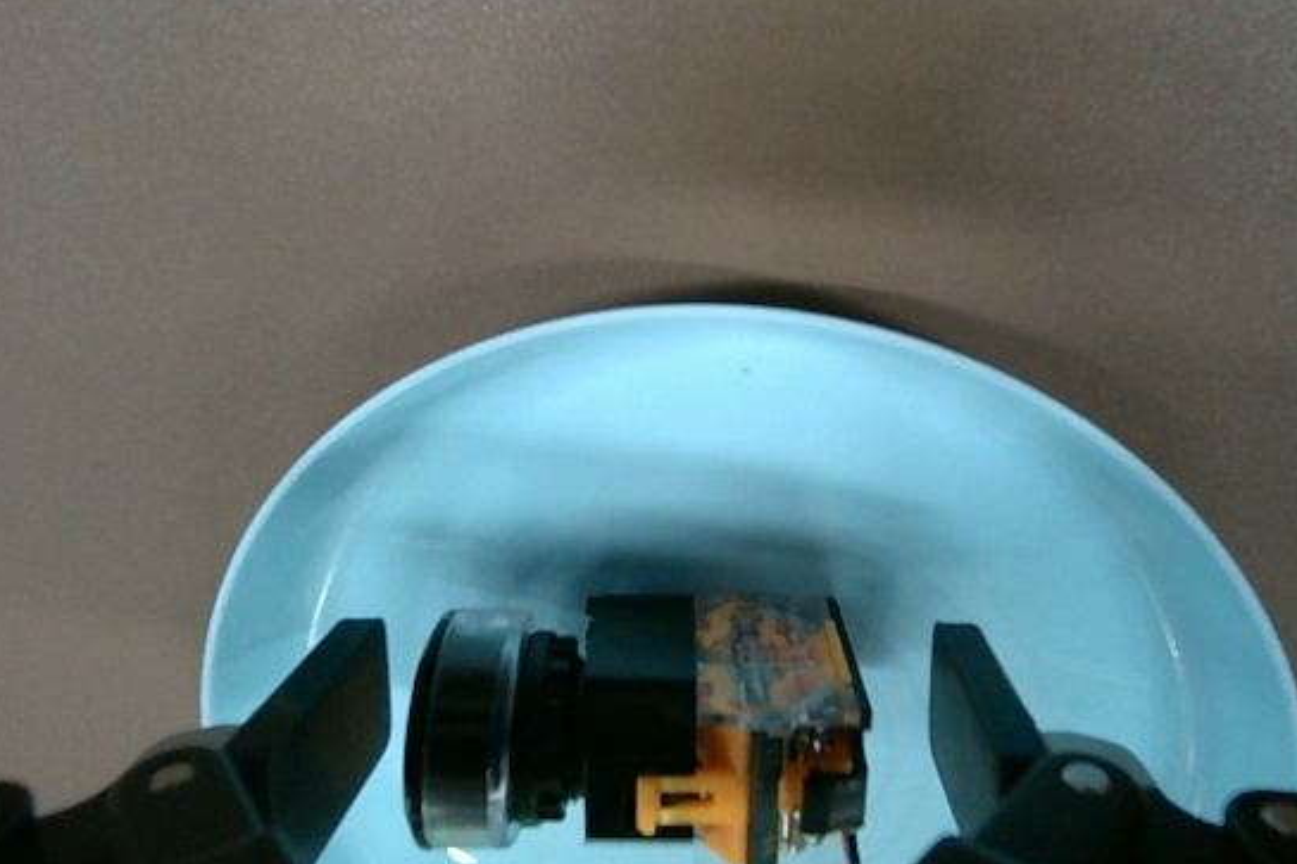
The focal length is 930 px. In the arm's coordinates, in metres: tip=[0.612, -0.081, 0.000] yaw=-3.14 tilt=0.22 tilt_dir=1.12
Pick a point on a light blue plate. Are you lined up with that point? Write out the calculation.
Light blue plate: pixel (734, 410)
Going straight down, the gripper lands at: (658, 673)
Error right in the image ≈ 0.015 m
Error up in the image ≈ 0.052 m
Image right, in the arm's axes = (cos(yaw), sin(yaw)) = (cos(-3.14), sin(-3.14)) = (-1.000, -0.002)
Image up, in the arm's axes = (-sin(yaw), cos(yaw)) = (0.002, -1.000)
Move = error right * image right + error up * image up = 0.015 * (-1.000, -0.002) + 0.052 * (0.002, -1.000) = (-0.015, -0.052) m
New position = tip + move = (0.612, -0.081) + (-0.015, -0.052) = (0.597, -0.133) m
Distance to move = sqrt((-0.015)^2 + (-0.052)^2) = 0.054 m
Lined up (within 0.02 m)? 0.054 >= 0.02, so no
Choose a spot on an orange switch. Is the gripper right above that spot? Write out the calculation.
Orange switch: pixel (719, 720)
Going straight down, the gripper lands at: (658, 673)
Error right in the image ≈ 0.015 m
Error up in the image ≈ 0.016 m, ignoring height (the point only appears below the landing spot because of the viewpoint)
Image right, in the arm's axes = (cos(yaw), sin(yaw)) = (cos(-3.14), sin(-3.14)) = (-1.000, -0.002)
Image up, in the arm's axes = (-sin(yaw), cos(yaw)) = (0.002, -1.000)
Move = error right * image right + error up * image up = 0.015 * (-1.000, -0.002) + 0.016 * (0.002, -1.000) = (-0.015, -0.016) m
New position = tip + move = (0.612, -0.081) + (-0.015, -0.016) = (0.597, -0.097) m
Distance to move = sqrt((-0.015)^2 + (-0.016)^2) = 0.022 m
Lined up (within 0.02 m)? 0.022 >= 0.02, so no
